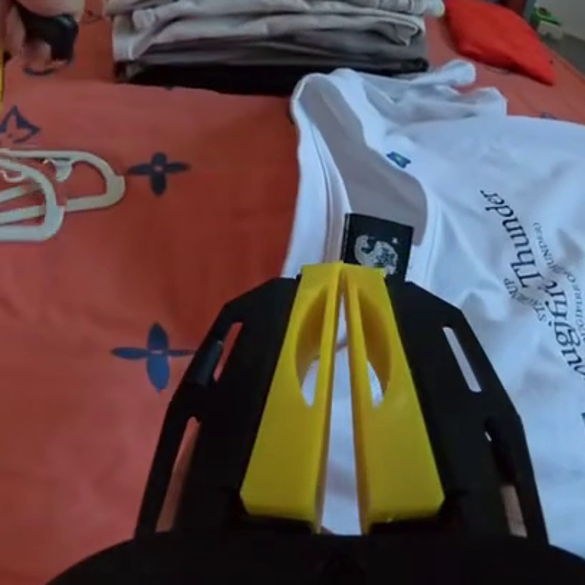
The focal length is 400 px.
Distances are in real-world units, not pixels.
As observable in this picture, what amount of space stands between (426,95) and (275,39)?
0.668 ft

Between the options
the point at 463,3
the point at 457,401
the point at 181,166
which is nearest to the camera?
the point at 457,401

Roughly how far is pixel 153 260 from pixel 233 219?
78mm

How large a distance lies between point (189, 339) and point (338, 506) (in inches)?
5.79

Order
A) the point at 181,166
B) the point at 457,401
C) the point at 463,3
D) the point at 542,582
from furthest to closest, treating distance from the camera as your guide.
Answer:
1. the point at 463,3
2. the point at 181,166
3. the point at 457,401
4. the point at 542,582

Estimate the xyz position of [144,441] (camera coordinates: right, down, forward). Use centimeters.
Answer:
(-9.2, 9.2, 23.3)

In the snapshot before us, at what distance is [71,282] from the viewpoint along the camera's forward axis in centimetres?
28.8

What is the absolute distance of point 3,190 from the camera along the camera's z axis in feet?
1.08

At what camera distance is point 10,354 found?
0.25m

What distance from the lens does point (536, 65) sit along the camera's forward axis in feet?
2.04

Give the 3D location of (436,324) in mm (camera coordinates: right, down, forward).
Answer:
(35, 8, 95)

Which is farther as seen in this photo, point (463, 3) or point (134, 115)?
point (463, 3)

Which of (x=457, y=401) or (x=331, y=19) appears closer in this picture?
(x=457, y=401)

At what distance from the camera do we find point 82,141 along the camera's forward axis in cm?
37.6

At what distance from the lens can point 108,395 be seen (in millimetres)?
247

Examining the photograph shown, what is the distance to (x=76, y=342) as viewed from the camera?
0.864 feet

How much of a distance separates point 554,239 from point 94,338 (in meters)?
0.43

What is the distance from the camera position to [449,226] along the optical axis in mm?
346

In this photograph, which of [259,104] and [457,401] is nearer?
[457,401]

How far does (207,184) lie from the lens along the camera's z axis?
1.190 ft

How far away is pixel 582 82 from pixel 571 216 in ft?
1.84

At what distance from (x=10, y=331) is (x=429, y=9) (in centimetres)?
56.3

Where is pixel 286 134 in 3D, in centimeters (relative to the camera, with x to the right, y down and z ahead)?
(-0.8, -17.4, 42.5)
